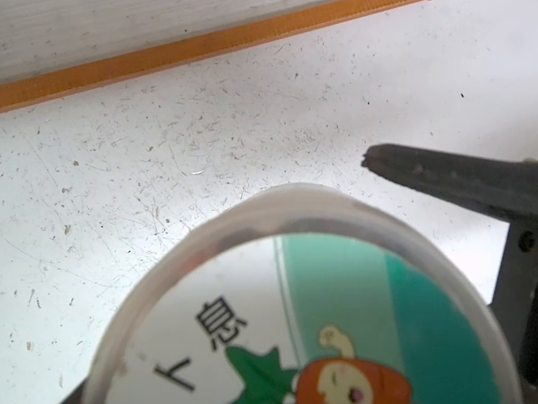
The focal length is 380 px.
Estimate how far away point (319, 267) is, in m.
0.07
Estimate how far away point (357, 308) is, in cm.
6.7
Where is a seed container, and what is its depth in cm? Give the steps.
Location: (292, 351)
Edge pixels: (100, 342), (506, 342)
Size in pixels = 506 − 100 = 406 px
Physical size ≈ 7.5 cm
Distance = focal length × physical size ÷ size in pixels = 380 × 7.5 ÷ 406 = 7.0 cm
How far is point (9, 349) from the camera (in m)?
0.32
